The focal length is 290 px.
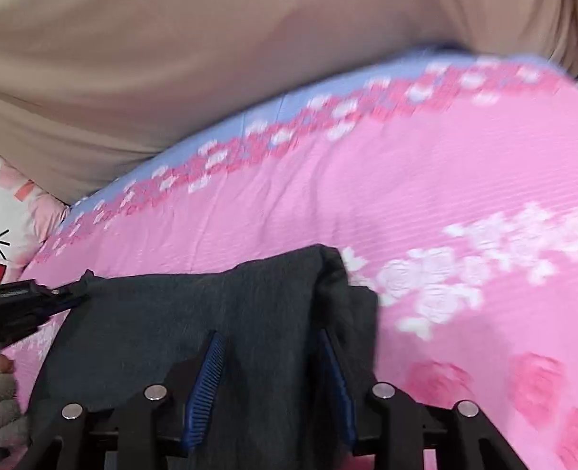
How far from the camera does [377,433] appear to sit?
0.062 m

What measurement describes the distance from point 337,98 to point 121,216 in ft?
1.265

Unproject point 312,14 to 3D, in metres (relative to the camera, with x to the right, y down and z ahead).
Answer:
(0.039, -0.312, 0.328)

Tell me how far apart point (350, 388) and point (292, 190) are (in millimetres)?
217

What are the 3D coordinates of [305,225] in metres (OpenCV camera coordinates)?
(0.013, -0.007, 0.235)

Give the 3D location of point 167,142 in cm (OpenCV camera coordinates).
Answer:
(-24.3, -19.3, 54.1)

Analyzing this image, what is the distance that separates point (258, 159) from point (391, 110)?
0.572 ft

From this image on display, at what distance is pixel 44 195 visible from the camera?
61.6 cm

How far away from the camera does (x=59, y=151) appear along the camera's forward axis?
505 mm

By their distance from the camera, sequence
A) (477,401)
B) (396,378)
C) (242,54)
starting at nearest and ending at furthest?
(477,401) < (396,378) < (242,54)

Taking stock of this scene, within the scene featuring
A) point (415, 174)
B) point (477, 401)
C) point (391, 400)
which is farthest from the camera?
point (415, 174)

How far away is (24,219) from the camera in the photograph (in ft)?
1.817

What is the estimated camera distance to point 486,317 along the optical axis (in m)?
0.129

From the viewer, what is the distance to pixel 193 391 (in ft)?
0.244

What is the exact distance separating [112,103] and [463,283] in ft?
1.822

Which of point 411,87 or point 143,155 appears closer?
point 411,87

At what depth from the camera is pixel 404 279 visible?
0.168 meters

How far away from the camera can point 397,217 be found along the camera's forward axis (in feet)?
0.668

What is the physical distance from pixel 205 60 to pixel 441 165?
1.162 feet

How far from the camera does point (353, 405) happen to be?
7.1 centimetres

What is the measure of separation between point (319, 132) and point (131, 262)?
0.899ft

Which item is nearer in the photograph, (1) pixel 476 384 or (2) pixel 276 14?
(1) pixel 476 384
